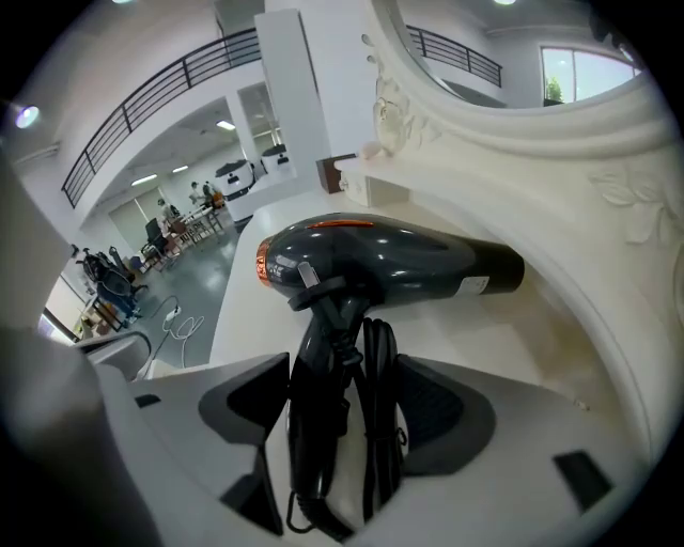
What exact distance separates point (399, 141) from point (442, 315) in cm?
36.2

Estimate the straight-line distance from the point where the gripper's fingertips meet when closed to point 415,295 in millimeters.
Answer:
77

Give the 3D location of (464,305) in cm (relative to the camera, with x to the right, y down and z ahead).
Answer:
(12.8, 2.8, 14.2)

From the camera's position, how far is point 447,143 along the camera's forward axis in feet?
0.593

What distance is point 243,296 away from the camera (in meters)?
0.213

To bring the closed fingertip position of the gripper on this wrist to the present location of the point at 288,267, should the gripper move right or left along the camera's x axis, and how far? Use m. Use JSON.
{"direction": "left", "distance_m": 0.033}

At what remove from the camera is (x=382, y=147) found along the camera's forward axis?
32.2 cm

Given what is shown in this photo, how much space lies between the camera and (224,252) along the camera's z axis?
2072 mm

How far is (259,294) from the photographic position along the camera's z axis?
0.209 meters

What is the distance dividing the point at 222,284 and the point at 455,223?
6.454 ft

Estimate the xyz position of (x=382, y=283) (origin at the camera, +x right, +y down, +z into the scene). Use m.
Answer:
(0.030, 0.005, 0.116)

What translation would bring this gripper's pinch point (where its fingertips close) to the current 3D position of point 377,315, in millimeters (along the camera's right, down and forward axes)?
(44, -15, 49)

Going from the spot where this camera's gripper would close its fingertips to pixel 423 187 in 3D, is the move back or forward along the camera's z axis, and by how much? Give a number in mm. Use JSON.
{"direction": "forward", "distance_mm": 47}

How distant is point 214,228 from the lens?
9.318 feet

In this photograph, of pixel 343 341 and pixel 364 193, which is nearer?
pixel 343 341

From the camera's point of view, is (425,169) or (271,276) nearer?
(271,276)

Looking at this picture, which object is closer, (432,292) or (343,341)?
(343,341)

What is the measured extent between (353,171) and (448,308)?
0.957ft

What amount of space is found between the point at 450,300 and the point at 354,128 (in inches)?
26.39

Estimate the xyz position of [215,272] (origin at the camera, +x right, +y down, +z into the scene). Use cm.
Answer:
(-157.2, -5.7, 173.6)

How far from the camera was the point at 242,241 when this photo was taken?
354 mm

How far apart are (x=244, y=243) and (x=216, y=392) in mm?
367

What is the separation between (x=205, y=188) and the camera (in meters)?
3.057

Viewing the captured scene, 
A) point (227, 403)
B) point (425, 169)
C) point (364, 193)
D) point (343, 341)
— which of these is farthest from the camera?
point (364, 193)

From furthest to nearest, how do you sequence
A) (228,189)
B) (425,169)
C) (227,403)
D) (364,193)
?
(228,189) → (364,193) → (425,169) → (227,403)

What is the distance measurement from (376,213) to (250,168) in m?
2.613

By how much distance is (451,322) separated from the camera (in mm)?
134
